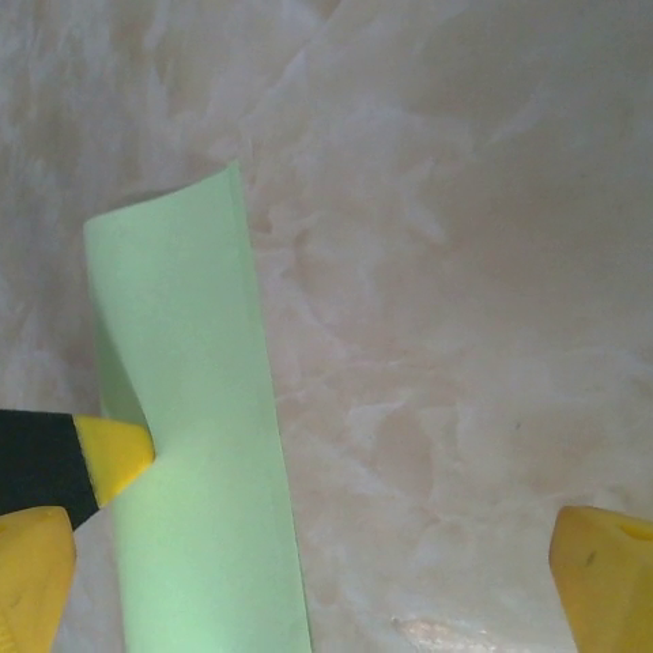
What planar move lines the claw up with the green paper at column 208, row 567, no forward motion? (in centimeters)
left 4.2 / down 11.2
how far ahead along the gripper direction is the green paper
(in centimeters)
8.8
